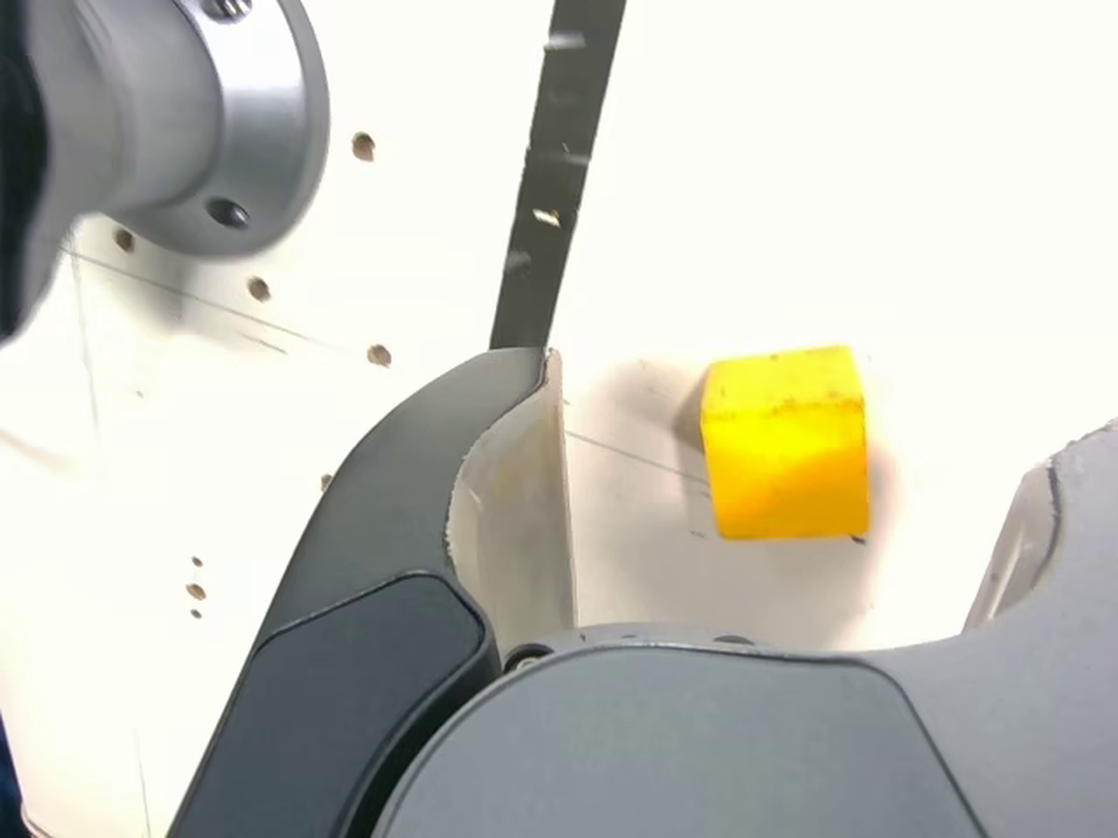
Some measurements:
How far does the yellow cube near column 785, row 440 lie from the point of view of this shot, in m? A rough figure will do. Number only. 0.17
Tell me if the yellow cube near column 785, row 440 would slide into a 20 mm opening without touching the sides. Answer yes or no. No.
